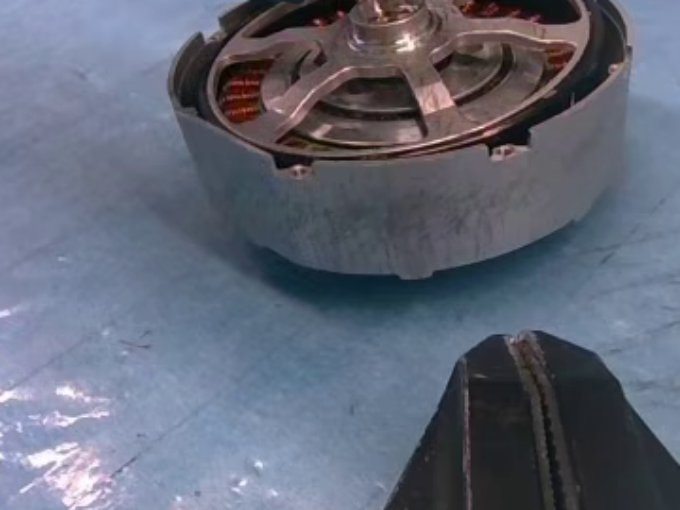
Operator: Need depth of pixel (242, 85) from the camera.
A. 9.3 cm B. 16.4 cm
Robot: B
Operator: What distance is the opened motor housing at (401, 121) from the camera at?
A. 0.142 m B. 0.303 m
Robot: A
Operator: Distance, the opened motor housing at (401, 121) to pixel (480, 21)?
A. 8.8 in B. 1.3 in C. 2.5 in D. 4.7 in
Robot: B
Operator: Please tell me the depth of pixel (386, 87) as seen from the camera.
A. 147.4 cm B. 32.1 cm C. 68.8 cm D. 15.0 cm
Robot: D
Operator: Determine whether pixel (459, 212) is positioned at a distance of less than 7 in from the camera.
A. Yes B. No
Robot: A
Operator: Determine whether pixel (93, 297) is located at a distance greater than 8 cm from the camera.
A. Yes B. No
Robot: A
